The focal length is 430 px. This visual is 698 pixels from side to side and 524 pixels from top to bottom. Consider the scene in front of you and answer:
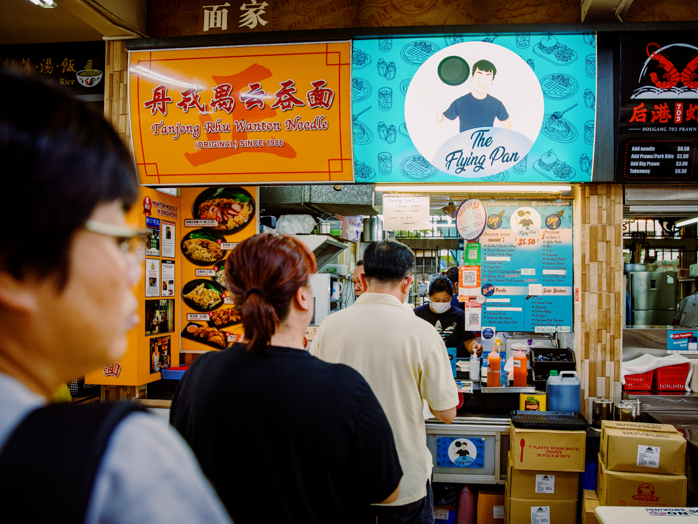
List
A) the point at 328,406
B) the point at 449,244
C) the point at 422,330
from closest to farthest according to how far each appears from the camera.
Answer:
the point at 328,406 < the point at 422,330 < the point at 449,244

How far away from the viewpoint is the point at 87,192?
0.50 m

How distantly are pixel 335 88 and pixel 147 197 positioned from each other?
185cm

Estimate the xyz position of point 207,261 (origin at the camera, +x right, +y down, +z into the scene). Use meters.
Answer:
(-1.35, 0.00, 4.07)

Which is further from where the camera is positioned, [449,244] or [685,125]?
[449,244]

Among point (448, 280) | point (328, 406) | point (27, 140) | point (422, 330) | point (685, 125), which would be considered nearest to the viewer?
point (27, 140)

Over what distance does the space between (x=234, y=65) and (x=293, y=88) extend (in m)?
0.52

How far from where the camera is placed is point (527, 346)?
5.10m

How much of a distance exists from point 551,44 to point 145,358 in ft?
13.7

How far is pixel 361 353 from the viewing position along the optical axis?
221 centimetres

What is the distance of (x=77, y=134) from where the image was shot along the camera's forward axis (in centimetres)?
50

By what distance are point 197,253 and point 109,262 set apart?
3.74m

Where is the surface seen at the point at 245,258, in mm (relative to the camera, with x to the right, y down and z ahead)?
(-321, -12, 1318)

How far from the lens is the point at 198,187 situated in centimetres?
398

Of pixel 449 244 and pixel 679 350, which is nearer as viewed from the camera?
pixel 679 350

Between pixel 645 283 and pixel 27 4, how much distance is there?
388 inches

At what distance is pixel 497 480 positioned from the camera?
356 centimetres

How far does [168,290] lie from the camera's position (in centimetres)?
398

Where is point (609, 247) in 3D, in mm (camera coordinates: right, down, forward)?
(2100, -115, 3438)

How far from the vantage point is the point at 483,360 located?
440 centimetres

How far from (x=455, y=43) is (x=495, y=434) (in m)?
3.16

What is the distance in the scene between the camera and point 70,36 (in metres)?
3.86

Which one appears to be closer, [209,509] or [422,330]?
[209,509]
